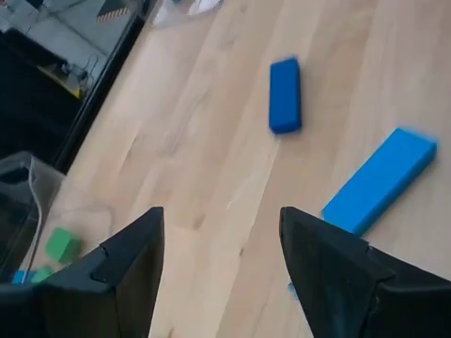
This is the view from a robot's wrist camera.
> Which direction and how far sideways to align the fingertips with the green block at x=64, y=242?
0.15 m to the left or so.
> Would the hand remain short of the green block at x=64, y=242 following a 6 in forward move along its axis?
Yes.
